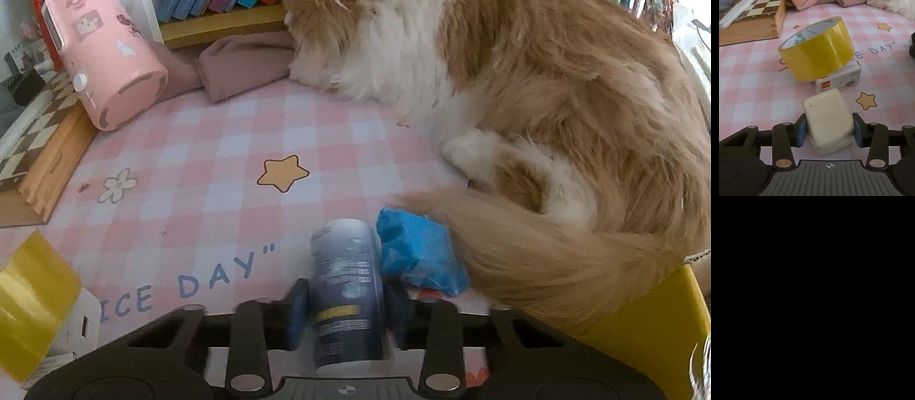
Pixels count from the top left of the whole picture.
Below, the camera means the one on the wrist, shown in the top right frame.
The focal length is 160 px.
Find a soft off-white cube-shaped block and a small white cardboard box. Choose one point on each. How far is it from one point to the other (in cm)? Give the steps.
Soft off-white cube-shaped block: at (828, 119), depth ≈ 12.7 cm
Small white cardboard box: at (839, 80), depth ≈ 18.4 cm
Difference across the image ≈ 3.2 cm
Depth difference = 18.4 - 12.7 = 5.7 cm
Distance = sqrt(difference across the image^2 + depth difference^2) = sqrt(3.2^2 + 5.7^2) = 6.5 cm
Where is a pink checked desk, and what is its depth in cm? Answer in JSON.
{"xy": [734, 93], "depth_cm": 19.0}
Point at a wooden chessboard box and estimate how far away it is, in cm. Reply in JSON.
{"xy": [749, 16], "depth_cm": 24.8}
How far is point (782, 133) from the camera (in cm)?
8.6
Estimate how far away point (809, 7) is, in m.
0.375
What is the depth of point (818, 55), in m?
0.158
